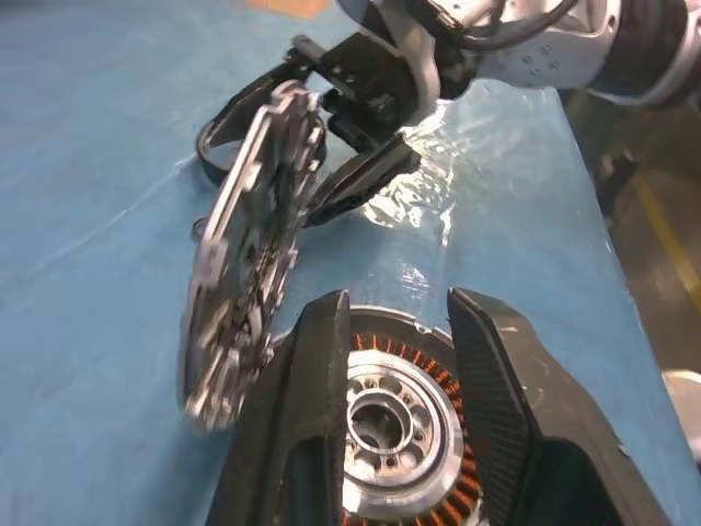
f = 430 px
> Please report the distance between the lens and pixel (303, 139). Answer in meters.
Pixel (303, 139) lies at roughly 0.127 m from the camera.
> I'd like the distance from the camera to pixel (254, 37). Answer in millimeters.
Looking through the camera, pixel (254, 37) is about 507 mm away.
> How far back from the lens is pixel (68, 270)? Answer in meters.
Pixel (68, 270) has a depth from the camera of 0.205 m.
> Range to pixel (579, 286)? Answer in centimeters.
In this image, the depth of pixel (579, 286) is roughly 27.8 cm.
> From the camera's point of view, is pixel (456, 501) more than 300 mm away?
no
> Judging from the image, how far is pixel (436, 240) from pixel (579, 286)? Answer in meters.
A string stretched from pixel (436, 240) to pixel (579, 286) would measure 0.097 m.
